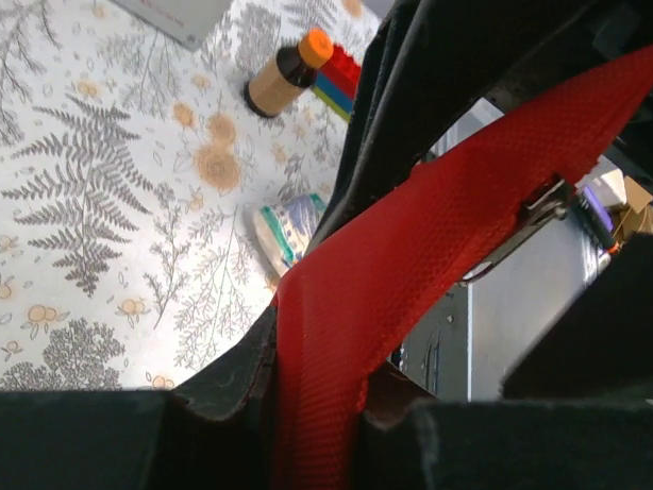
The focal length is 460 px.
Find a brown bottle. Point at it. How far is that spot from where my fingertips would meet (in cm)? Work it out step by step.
Where the fingertips would meet: pixel (304, 317), depth ≈ 14.9 cm
Brown bottle: pixel (285, 77), depth ≈ 42.3 cm
Forward = object depth - fingertip depth = 42.3 - 14.9 = 27.4 cm
Right of the fingertips ≈ -2.2 cm
Down from the fingertips ≈ -18.8 cm
Distance = √(forward² + right² + down²) = √(27.4² + (-2.2)² + (-18.8)²) = 33.3 cm
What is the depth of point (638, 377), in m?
0.119
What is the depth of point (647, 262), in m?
0.139
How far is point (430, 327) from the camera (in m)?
0.548
